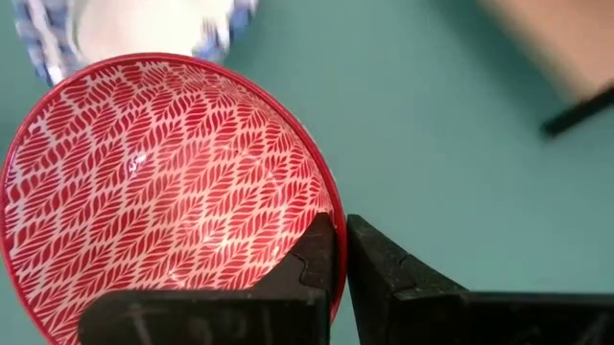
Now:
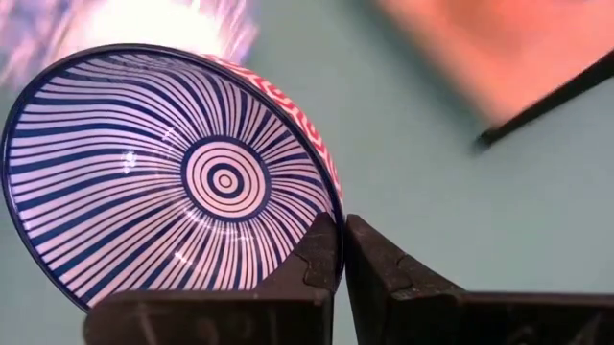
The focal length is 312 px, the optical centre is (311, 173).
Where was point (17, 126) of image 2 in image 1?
moved
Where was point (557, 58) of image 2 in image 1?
out of view
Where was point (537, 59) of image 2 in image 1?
out of view
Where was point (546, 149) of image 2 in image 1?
out of view
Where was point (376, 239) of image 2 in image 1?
on the gripper
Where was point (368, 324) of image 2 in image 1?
on the gripper
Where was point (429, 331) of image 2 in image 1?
on the gripper
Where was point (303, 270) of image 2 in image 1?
on the gripper
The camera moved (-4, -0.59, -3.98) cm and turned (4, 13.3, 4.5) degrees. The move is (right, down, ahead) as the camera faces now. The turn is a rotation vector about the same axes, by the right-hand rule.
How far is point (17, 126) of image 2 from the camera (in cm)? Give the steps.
Same point in image 1: it moved, so can't triangulate
Depth by eye ≈ 11.2 cm
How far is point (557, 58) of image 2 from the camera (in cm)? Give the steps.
Same point in image 1: out of view, so can't triangulate
Depth by eye ≈ 28.7 cm
